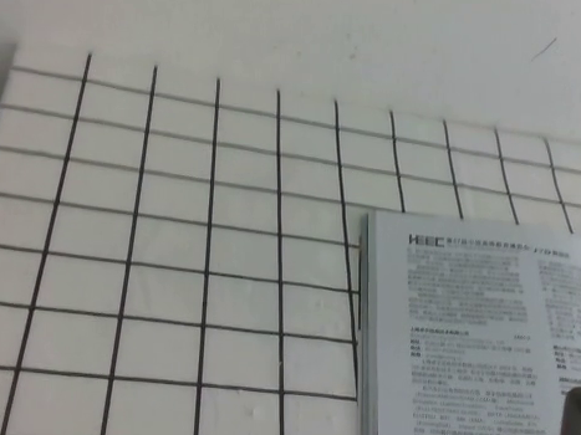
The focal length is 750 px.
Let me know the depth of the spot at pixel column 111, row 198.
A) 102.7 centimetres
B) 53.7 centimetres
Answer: B)
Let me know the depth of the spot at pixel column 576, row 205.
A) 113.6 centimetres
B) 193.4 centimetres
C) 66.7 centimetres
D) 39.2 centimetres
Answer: C)
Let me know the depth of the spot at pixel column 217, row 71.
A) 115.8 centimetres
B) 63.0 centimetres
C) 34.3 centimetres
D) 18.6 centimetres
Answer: B)
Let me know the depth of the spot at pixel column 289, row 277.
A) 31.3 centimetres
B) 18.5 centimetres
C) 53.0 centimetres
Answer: C)
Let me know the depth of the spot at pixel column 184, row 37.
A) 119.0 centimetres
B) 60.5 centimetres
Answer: B)
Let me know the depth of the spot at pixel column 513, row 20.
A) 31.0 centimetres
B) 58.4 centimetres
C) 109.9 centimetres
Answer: B)
